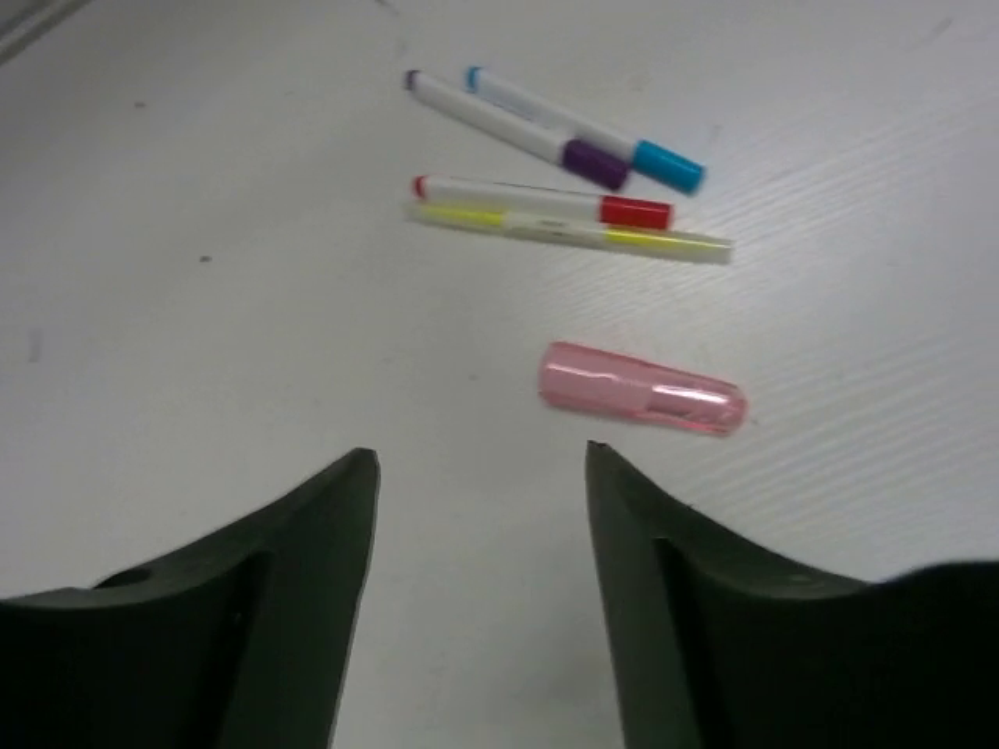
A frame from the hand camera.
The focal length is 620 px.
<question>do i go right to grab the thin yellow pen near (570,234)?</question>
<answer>Yes</answer>
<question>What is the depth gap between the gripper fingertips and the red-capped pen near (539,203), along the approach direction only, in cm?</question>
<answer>Roughly 16.0 cm</answer>
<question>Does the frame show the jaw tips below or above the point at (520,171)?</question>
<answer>Below</answer>
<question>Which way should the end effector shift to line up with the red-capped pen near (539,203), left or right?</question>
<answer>Right</answer>
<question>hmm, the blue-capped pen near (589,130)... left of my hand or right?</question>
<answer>Right</answer>
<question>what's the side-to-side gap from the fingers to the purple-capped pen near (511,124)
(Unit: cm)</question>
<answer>Right 1.0 cm</answer>
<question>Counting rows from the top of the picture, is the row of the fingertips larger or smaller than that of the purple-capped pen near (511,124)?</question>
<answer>Larger</answer>
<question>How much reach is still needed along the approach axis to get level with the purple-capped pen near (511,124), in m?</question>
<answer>Roughly 0.193 m</answer>
